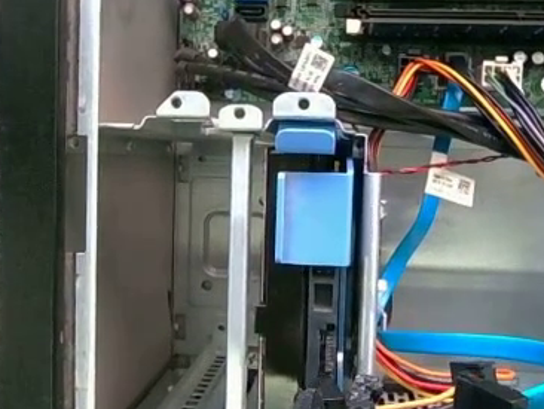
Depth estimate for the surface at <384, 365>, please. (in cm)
22.0
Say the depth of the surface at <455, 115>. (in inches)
9.8
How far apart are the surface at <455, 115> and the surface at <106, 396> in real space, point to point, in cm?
18.0
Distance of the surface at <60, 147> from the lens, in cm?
15.7
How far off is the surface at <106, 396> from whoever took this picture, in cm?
22.5
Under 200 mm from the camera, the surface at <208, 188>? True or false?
false
